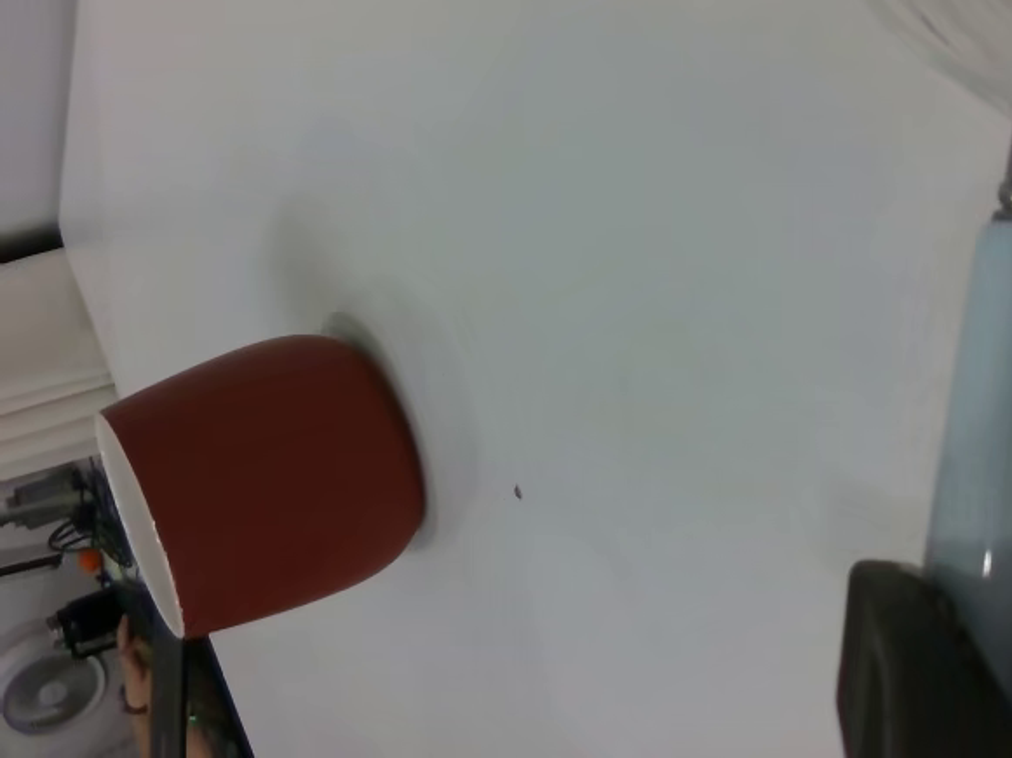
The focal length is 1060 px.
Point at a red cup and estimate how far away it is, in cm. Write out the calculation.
Location: (265, 471)
Edges: (222, 356), (311, 599)
Size in the image = √((311 − 222)² + (599 − 356)²) = 259 px
Real size ≈ 8.7 cm
Distance from the camera = focal length × real size / size in the image = 1060 × 8.7 / 259 = 35.6 cm
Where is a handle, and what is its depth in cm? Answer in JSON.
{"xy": [988, 497], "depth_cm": 11.4}
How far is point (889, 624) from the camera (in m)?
0.105
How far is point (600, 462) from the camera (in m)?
0.263
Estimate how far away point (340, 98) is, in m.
0.328
